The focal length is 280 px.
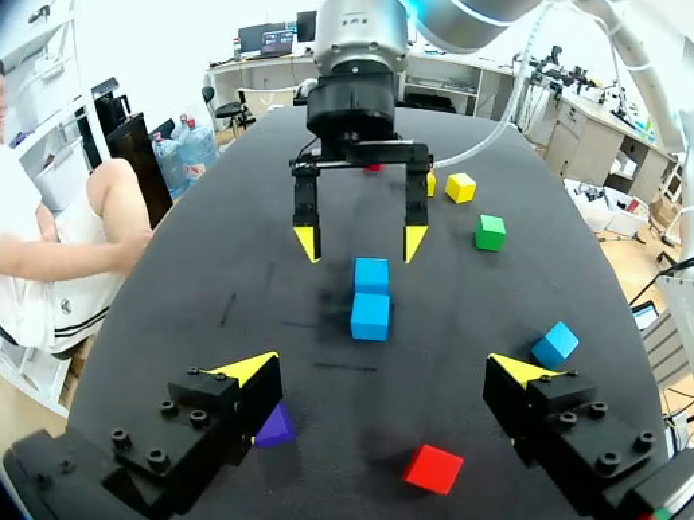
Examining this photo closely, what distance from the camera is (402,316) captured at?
0.856 ft

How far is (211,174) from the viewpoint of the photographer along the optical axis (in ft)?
1.511

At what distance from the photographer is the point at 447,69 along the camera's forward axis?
86.88 inches

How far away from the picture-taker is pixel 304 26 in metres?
2.086

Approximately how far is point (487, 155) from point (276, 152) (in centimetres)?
41.5

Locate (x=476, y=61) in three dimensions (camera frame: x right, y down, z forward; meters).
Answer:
(1.101, -1.796, 1.875)

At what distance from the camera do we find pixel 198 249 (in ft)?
1.087

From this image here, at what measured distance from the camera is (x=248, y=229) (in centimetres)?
35.3

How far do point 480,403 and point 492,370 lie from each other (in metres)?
0.141

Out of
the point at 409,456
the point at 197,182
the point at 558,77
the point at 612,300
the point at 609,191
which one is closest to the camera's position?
the point at 409,456

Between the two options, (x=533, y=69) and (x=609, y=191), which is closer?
(x=609, y=191)

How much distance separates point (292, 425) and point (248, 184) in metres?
0.359

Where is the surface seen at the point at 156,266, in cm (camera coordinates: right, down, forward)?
(-25.3, 1.0, 31.4)

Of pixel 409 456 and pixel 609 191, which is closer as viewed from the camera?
pixel 409 456

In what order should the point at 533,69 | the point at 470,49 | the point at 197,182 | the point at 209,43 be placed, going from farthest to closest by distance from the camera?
the point at 209,43 → the point at 533,69 → the point at 197,182 → the point at 470,49

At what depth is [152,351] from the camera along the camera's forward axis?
234 mm

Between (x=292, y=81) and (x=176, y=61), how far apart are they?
1376 millimetres

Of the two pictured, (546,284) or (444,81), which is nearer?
(546,284)

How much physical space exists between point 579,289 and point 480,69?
273.9 cm

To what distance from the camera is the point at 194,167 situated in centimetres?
173.3

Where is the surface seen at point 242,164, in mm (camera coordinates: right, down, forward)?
(-195, -172, 475)

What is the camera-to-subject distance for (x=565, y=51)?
4.620 feet

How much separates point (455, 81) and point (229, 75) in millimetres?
2366
